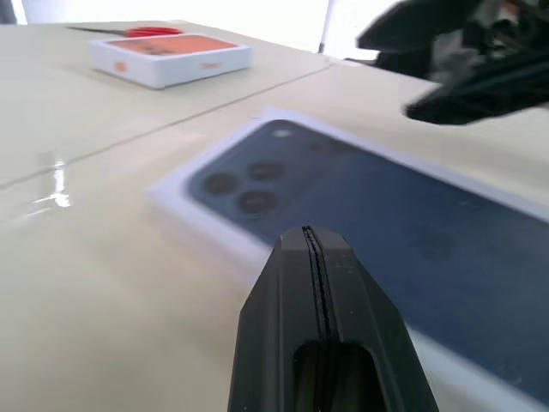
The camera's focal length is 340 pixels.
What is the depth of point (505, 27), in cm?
16.2
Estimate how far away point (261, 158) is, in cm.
16.2
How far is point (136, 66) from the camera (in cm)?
34.5
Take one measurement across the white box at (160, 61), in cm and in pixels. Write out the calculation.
True size: about 20.2 cm
Edge pixels: (93, 66), (250, 56)
Apparent size = sqrt((250 - 93)^2 + (66 - 56)^2) = 157 px
